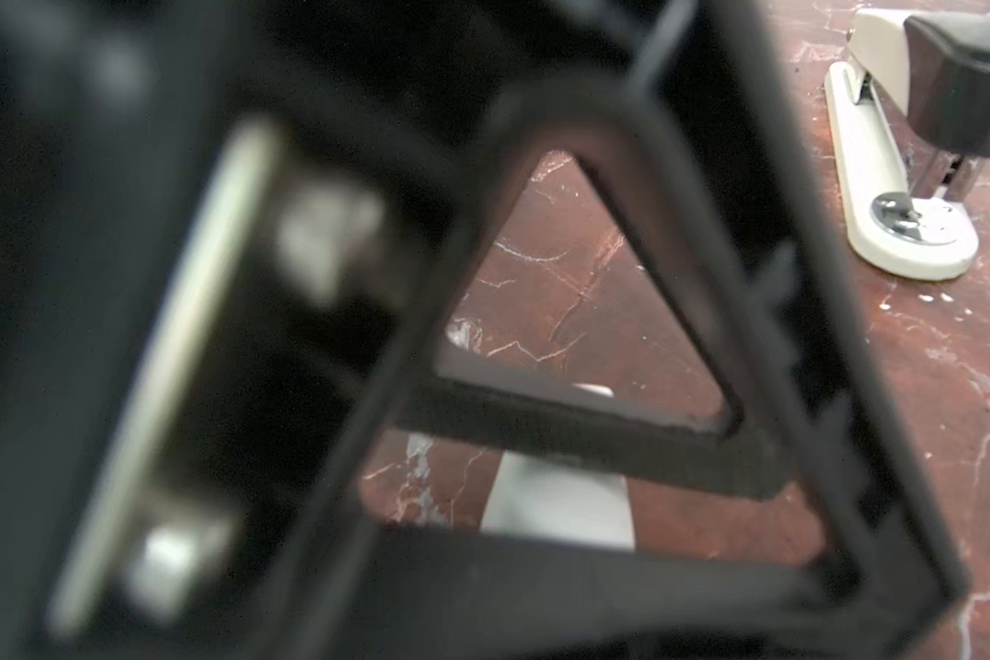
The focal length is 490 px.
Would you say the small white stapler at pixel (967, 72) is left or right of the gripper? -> Right
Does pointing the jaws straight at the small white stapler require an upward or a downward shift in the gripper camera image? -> Up
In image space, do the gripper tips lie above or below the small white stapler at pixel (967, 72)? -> Below
